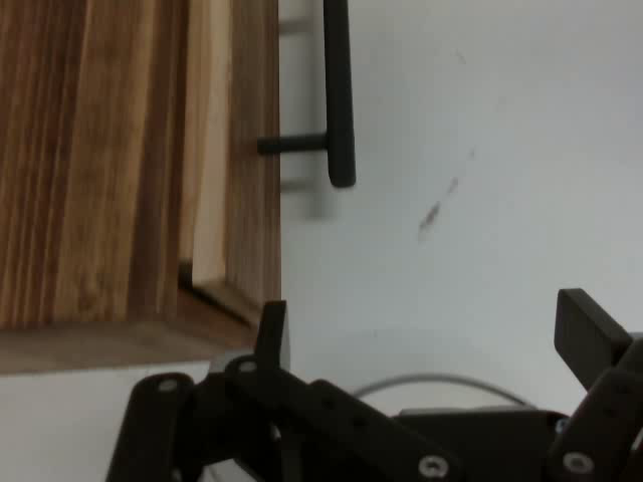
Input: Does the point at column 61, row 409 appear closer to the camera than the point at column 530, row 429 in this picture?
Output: No
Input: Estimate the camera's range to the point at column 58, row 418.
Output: 0.369 m
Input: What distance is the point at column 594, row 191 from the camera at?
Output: 0.357 m
